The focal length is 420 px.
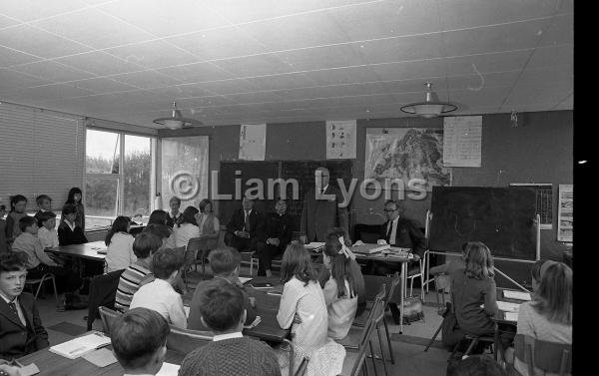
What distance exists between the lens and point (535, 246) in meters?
5.54

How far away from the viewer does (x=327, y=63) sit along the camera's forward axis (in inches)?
152

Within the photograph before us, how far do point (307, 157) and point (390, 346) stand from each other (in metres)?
4.53

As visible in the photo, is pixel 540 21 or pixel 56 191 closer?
pixel 540 21

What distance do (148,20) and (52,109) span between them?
483 cm

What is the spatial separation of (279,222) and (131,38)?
408 cm

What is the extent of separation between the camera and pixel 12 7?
2775 mm

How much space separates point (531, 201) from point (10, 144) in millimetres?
7605

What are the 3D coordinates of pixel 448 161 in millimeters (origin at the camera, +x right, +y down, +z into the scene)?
(2389, -432, 6664)

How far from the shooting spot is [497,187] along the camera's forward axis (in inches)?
244

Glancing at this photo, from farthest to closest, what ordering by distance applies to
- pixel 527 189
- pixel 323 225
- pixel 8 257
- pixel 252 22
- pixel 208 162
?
pixel 208 162 > pixel 323 225 > pixel 527 189 > pixel 252 22 > pixel 8 257

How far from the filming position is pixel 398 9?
8.74 feet

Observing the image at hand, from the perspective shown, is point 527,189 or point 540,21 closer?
point 540,21

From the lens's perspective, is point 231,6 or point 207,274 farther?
point 207,274

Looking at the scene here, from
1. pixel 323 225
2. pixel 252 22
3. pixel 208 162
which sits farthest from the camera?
pixel 208 162

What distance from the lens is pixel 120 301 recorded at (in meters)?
2.92

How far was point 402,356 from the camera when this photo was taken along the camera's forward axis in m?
3.79

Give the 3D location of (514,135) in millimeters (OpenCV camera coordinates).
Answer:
(3295, -810, 6375)

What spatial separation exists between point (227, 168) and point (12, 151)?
3.57m

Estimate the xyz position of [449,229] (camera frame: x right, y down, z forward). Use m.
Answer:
(2.17, 0.60, 6.00)

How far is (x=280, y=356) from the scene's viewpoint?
255cm

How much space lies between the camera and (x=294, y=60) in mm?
3799

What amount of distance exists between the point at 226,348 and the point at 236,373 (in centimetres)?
10
